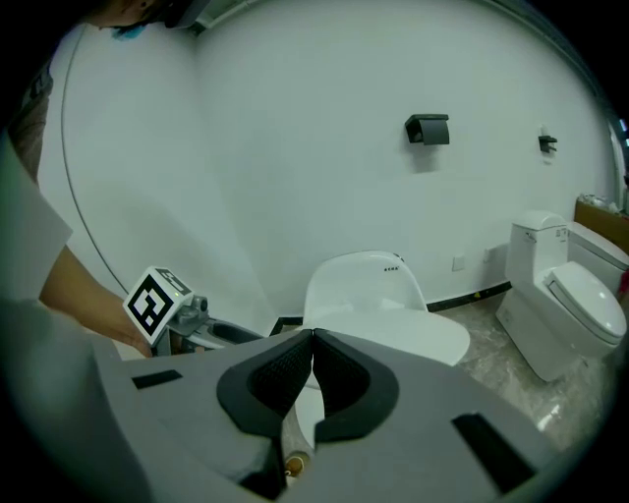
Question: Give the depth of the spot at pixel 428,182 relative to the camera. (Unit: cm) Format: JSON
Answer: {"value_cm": 53.9}

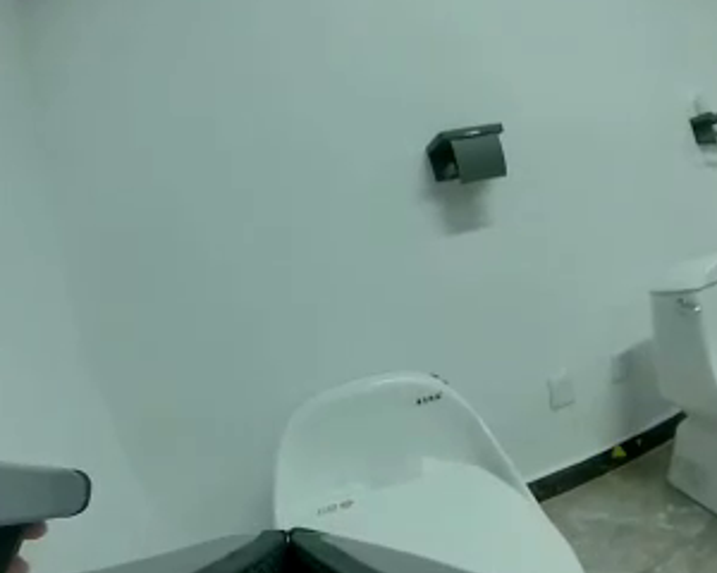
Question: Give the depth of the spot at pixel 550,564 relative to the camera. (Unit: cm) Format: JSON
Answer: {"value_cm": 33.9}

